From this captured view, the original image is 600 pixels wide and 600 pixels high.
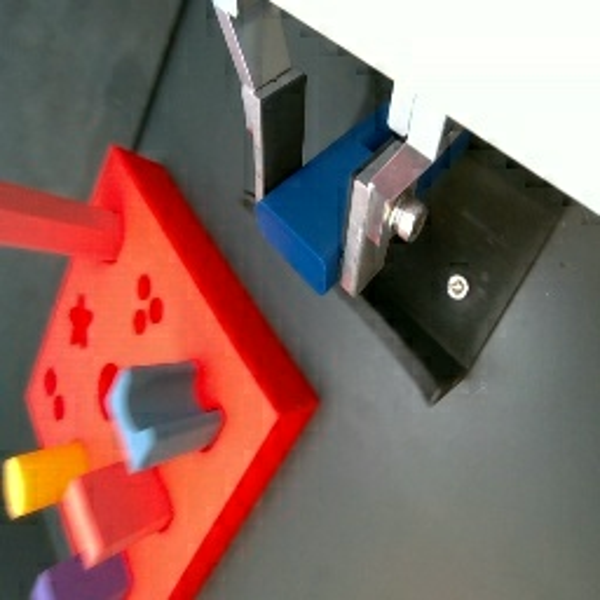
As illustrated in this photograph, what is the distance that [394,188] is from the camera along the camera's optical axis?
0.11 m

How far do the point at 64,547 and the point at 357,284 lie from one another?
45.9 centimetres

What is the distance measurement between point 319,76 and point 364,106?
0.145 ft

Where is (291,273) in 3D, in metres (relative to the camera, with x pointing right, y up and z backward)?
(-0.001, 0.016, -0.263)

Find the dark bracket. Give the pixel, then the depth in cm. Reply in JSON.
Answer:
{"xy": [469, 270], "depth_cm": 19.3}

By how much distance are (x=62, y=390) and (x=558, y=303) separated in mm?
384

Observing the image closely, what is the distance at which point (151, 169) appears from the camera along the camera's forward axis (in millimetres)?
320

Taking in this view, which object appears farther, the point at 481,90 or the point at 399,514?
the point at 399,514

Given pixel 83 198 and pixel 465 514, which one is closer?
pixel 465 514

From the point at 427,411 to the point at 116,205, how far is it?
0.859 feet

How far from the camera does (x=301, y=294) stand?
10.14 inches

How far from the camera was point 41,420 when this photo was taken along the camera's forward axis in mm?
358

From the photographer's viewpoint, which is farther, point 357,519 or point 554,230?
point 357,519

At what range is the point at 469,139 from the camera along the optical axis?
0.18 meters

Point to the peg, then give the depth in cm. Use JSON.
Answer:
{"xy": [315, 219], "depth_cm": 14.4}

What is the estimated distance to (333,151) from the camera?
16.6cm

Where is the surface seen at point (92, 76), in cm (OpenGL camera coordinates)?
(-18.5, 15.6, -33.4)

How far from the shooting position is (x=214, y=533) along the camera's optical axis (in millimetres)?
243

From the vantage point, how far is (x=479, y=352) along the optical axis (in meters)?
0.19
